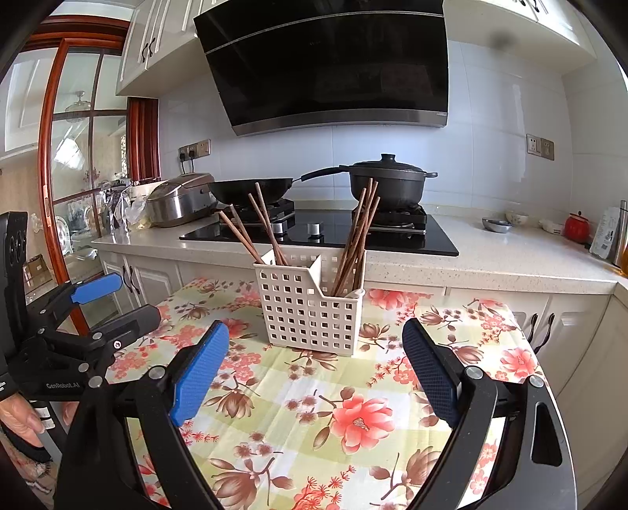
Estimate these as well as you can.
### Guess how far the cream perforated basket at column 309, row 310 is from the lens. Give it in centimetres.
Somewhere near 33.3 centimetres.

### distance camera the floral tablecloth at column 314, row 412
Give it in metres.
Close to 0.257 metres.

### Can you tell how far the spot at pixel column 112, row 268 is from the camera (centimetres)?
The depth is 87.7 centimetres.

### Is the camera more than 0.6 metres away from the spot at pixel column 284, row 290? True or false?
false

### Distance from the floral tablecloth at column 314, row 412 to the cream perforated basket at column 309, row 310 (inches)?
Around 5.5 inches, point to point.

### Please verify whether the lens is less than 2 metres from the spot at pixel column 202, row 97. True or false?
true

